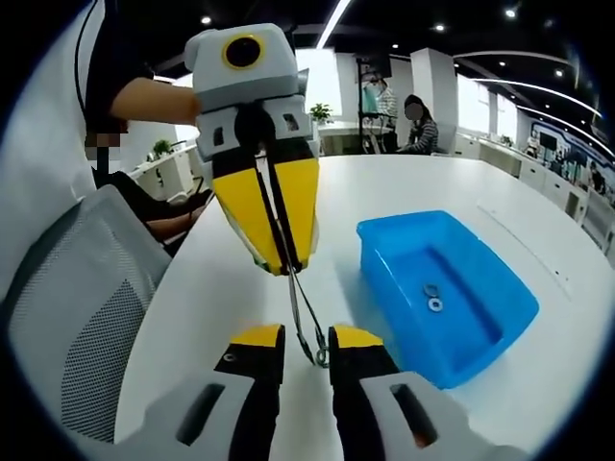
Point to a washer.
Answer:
(322, 358)

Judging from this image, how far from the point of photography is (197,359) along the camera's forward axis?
0.429ft

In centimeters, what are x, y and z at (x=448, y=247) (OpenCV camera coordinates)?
(16.4, 1.5, 19.8)

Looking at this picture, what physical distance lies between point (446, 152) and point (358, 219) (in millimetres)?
2123

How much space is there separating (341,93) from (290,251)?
4.601 metres

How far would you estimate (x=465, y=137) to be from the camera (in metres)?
2.132

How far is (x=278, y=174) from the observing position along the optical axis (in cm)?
8.6

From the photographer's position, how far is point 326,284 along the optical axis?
0.201m

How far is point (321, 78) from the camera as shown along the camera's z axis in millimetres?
3308

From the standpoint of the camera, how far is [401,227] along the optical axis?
20.4 centimetres

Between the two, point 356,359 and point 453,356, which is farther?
point 453,356

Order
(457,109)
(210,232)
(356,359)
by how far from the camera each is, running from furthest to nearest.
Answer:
(457,109)
(210,232)
(356,359)

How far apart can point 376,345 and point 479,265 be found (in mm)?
158

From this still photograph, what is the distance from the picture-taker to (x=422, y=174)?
48.1 cm

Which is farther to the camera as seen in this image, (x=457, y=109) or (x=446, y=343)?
(x=457, y=109)

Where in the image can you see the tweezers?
[295, 309]

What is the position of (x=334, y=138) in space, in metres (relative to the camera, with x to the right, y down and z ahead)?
(0.380, -1.425, 2.757)

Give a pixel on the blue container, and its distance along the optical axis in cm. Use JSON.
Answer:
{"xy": [394, 289], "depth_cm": 13.7}

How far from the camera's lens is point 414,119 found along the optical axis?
1607mm

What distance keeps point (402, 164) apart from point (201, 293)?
61.7cm
